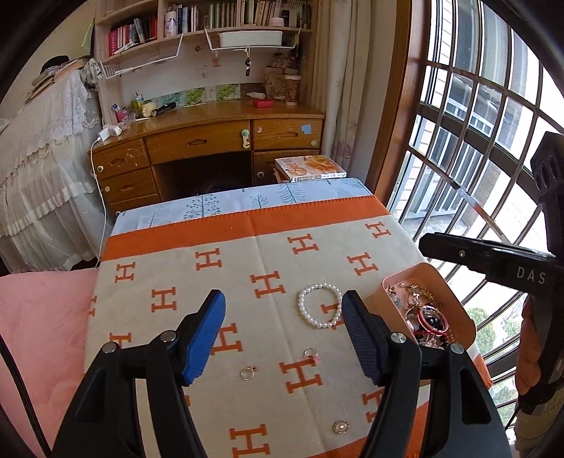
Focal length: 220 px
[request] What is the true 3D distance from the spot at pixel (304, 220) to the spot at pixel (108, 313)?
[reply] 42.2 cm
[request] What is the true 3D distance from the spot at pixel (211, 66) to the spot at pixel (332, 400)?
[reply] 155.8 cm
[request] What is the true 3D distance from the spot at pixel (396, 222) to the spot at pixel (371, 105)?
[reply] 63.1 cm
